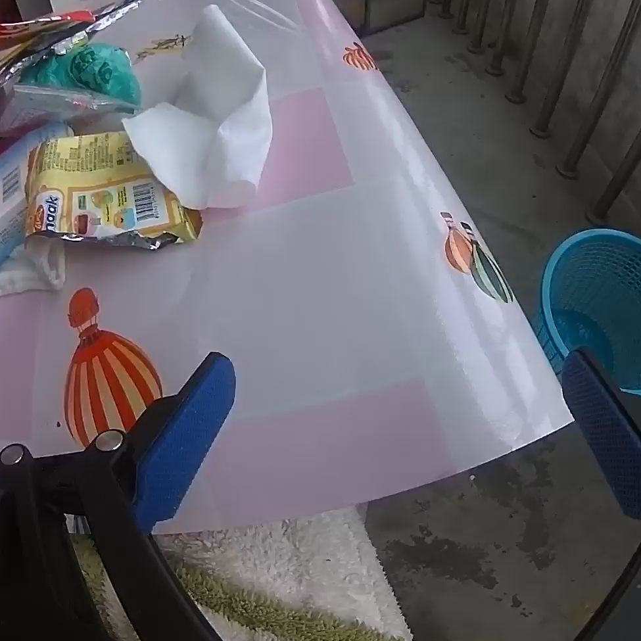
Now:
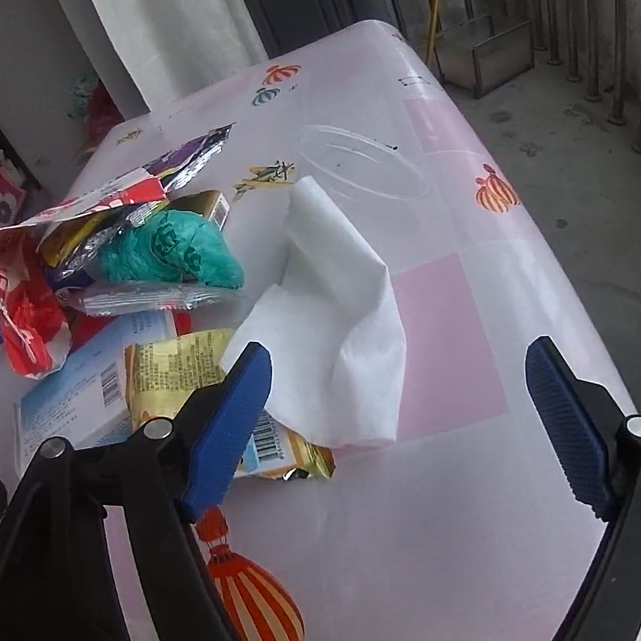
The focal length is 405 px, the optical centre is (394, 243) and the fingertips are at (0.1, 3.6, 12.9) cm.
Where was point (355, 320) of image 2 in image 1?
[234, 108]
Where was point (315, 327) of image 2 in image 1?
[199, 123]
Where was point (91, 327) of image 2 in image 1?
out of view
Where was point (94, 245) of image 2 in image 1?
[18, 68]
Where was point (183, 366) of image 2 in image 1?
[81, 155]
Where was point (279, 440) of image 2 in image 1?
[156, 204]
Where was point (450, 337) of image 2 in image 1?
[308, 139]
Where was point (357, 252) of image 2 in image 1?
[242, 58]
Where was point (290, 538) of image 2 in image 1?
[157, 300]
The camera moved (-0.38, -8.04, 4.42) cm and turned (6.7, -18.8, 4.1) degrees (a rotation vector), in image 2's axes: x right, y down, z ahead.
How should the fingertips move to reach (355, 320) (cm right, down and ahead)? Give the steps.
Same point in image 1: (234, 108)
Lens distortion: too large to triangulate
Estimated depth: about 19.5 cm
Right of the camera = (x - centre x) * depth / focal length = (355 - 394) * 19.5 / 405 = -1.9 cm
Down from the camera = (y - centre y) * depth / focal length = (320 - 243) * 19.5 / 405 = 3.7 cm
From the fingertips = (right, down, depth) - fingertips = (-1.9, 3.7, 19.5) - (0.1, 3.6, 12.9) = (-2.0, 0.1, 6.6) cm
If I closed now, would that point be between the fingertips? no
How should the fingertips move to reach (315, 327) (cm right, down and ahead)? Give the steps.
Same point in image 1: (199, 123)
Lens distortion: too large to triangulate
Estimated depth: about 20.4 cm
Right of the camera: about -4.1 cm
Down from the camera: about 4.4 cm
From the fingertips = (right, down, depth) - fingertips = (-4.1, 4.4, 20.4) - (0.1, 3.6, 12.9) = (-4.2, 0.8, 7.5) cm
If I closed now, would that point be between the fingertips? no
